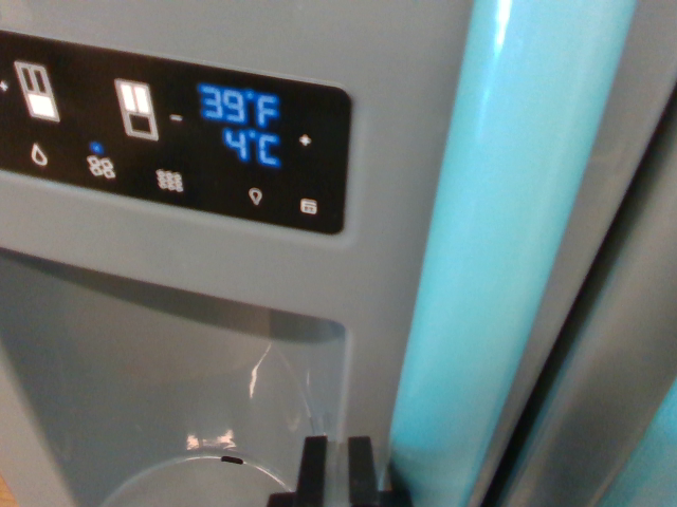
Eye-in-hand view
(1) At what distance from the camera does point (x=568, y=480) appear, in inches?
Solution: Maybe 6.2 inches.
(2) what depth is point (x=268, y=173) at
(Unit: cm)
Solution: 14.3 centimetres, roughly.
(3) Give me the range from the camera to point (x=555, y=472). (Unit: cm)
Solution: Looks like 15.6 centimetres.
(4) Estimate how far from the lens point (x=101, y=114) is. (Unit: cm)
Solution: The camera is 14.5 centimetres from point (x=101, y=114).
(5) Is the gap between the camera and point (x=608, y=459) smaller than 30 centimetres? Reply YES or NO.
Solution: YES
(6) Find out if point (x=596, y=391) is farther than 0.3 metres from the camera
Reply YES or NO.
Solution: NO
